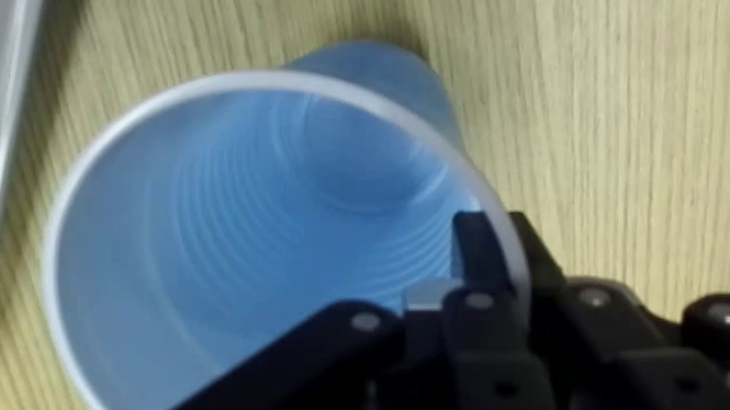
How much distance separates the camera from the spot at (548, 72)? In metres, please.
Maybe 0.264m.
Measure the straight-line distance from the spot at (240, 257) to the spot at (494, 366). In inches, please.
They're about 4.9in apart.
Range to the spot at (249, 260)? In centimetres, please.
About 21.7cm from the camera.
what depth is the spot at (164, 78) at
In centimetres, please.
Approximately 27.2cm.
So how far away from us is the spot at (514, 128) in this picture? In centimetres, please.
About 27.4cm from the camera.
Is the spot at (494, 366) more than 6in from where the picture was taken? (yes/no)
No.
